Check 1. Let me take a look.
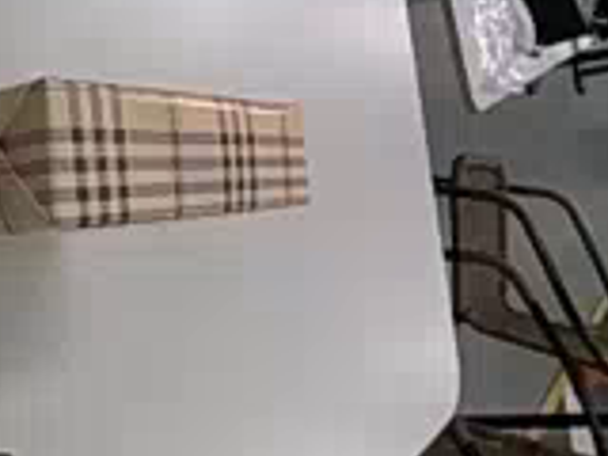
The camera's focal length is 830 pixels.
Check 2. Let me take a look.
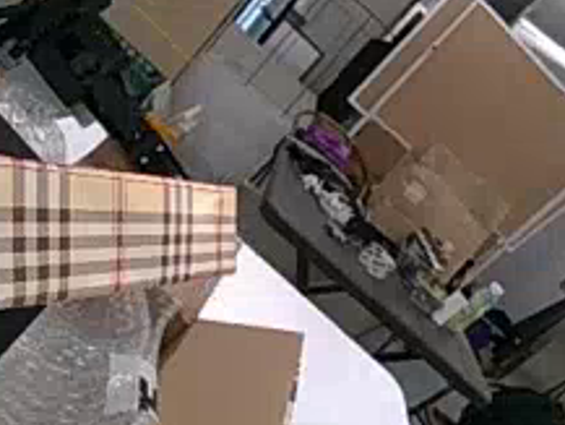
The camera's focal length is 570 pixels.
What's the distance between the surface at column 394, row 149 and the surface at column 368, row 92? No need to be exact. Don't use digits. thirty-nine centimetres
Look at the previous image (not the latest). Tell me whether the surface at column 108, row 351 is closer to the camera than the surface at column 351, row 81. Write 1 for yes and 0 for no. 1
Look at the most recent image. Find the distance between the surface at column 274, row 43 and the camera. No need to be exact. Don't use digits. five hundred seventy-nine centimetres
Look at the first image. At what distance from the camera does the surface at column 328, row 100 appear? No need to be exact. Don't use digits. fifty-three centimetres
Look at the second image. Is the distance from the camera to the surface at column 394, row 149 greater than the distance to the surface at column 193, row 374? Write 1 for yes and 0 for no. 1
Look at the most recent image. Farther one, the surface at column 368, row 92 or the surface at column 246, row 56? the surface at column 246, row 56
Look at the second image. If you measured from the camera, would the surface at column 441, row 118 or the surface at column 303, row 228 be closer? the surface at column 303, row 228
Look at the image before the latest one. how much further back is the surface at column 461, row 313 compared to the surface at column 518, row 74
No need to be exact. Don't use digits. fifty-seven centimetres
